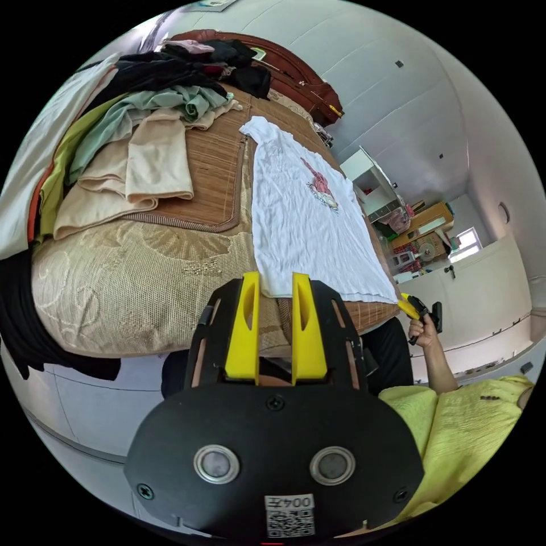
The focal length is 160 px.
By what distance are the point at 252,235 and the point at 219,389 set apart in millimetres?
255

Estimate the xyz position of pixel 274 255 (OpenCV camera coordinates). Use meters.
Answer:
(0.001, -0.042, 0.276)

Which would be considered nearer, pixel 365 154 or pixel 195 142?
pixel 195 142

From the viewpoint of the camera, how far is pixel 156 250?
0.523ft

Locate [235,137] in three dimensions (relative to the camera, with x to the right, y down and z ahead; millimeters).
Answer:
(-124, -455, 391)

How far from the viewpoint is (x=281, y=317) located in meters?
0.231

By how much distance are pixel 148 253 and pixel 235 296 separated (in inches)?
5.39

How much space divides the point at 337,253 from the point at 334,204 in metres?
0.294

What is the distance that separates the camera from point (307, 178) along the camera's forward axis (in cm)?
54.1

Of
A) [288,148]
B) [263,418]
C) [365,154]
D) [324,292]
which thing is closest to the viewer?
[263,418]

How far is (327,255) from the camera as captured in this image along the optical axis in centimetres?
40.4

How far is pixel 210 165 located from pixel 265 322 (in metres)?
0.350

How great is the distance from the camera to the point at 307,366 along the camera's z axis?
64 millimetres

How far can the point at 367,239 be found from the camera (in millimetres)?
688

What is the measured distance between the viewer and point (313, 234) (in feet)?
1.347

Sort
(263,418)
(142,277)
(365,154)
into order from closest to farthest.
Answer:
(263,418) < (142,277) < (365,154)

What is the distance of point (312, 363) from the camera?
65 mm

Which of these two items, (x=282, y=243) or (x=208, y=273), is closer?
(x=208, y=273)

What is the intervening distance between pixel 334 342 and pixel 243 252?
193 mm

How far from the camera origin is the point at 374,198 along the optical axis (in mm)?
2411

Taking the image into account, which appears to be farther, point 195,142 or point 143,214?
point 195,142

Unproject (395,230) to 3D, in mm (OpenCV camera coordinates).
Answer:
(3134, -1264, 3353)

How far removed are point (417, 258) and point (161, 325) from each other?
16.376ft
